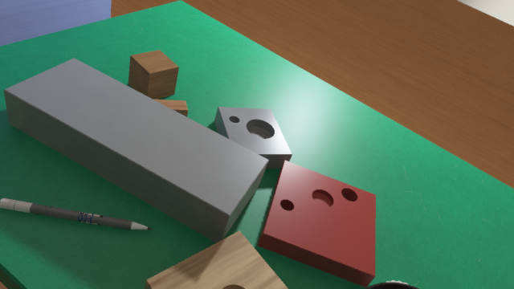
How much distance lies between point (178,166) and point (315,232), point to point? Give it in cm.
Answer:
Roughly 14.5 cm.
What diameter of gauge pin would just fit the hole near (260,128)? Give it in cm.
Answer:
Roughly 3.6 cm.
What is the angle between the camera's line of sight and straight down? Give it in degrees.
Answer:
Roughly 51°.
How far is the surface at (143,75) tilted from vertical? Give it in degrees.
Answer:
Roughly 1°.
